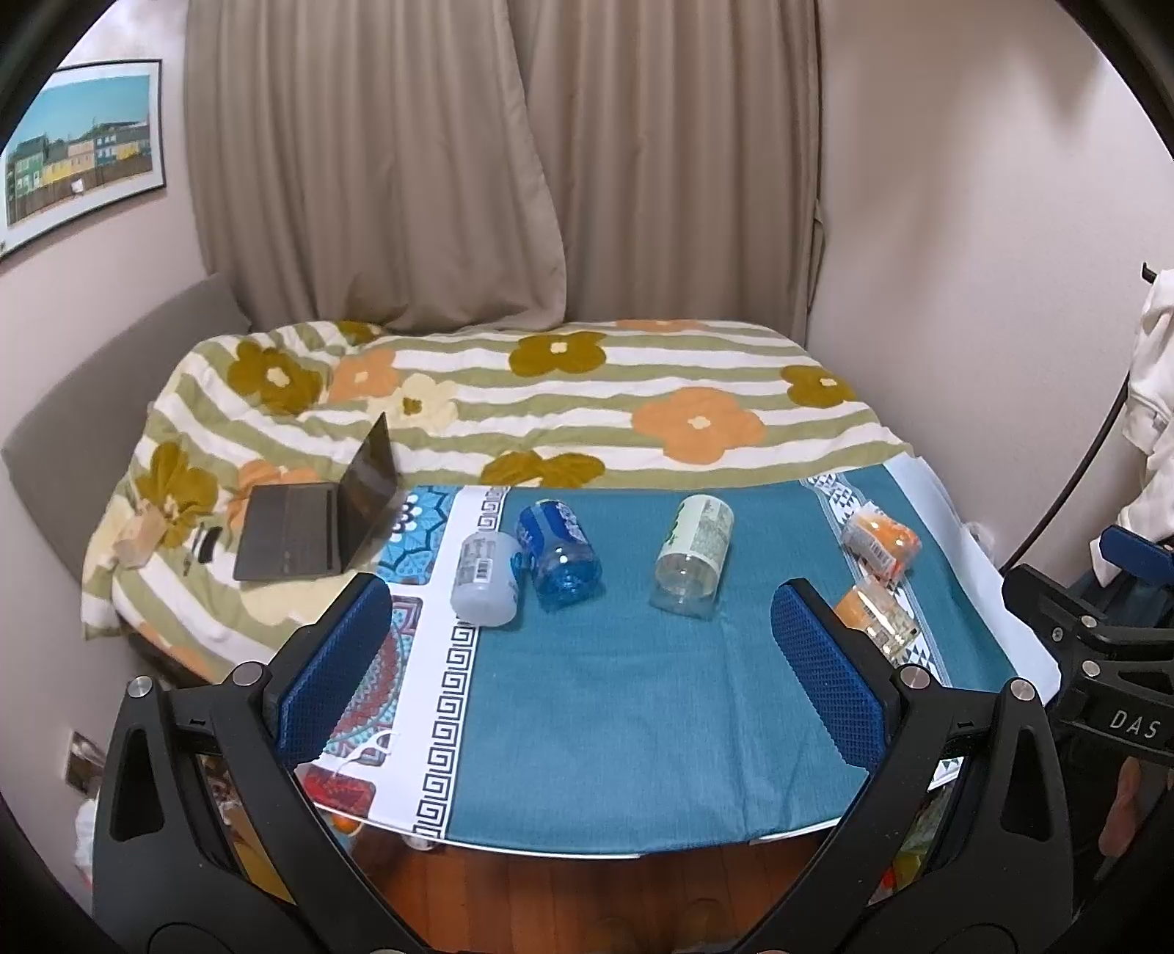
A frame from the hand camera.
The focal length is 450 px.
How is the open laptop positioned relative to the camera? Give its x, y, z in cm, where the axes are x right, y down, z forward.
(-51.8, 13.0, 78.8)
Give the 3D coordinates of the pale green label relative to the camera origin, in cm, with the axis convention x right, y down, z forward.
(10.1, 8.8, 38.8)
